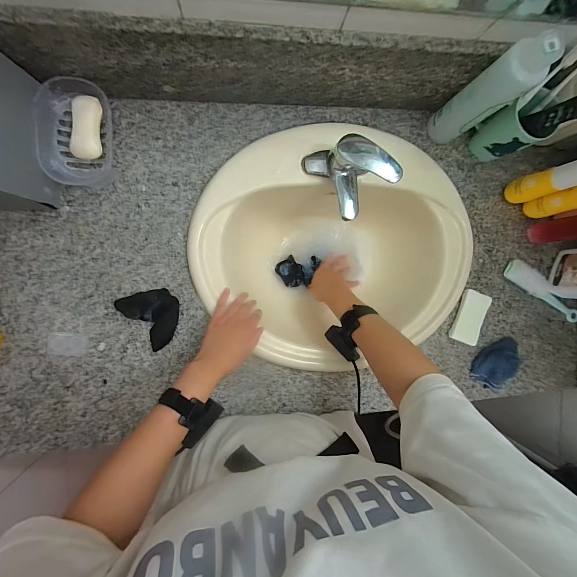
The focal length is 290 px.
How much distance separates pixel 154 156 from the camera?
49.7cm

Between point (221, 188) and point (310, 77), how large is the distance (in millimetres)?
223

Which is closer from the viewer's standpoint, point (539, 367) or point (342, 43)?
point (342, 43)

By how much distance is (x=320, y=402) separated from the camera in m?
0.557

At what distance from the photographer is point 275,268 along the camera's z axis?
25.81 inches

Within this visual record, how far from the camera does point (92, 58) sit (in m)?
0.394

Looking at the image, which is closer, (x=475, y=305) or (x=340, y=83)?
(x=340, y=83)

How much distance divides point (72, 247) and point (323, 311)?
1.617 feet

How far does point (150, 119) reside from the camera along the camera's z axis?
19.41 inches

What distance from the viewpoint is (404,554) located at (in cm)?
19.4

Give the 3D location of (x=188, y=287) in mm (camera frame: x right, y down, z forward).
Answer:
(-179, -1, 517)

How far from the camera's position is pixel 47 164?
1.411 ft

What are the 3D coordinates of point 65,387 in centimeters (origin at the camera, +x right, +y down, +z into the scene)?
(-37.9, 16.9, 49.1)

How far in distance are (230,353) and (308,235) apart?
0.329m

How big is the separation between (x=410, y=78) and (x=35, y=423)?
0.841 metres

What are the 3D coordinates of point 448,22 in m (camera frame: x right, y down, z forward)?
(0.241, -0.399, 0.433)

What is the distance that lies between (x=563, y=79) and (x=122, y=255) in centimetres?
75.7

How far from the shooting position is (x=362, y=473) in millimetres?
282

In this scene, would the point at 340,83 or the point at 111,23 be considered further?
the point at 340,83

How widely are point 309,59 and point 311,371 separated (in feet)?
1.656

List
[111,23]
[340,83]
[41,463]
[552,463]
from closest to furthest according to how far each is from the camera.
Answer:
[111,23], [340,83], [552,463], [41,463]

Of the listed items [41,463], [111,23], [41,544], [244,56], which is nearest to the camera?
[41,544]

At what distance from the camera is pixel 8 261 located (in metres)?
0.472
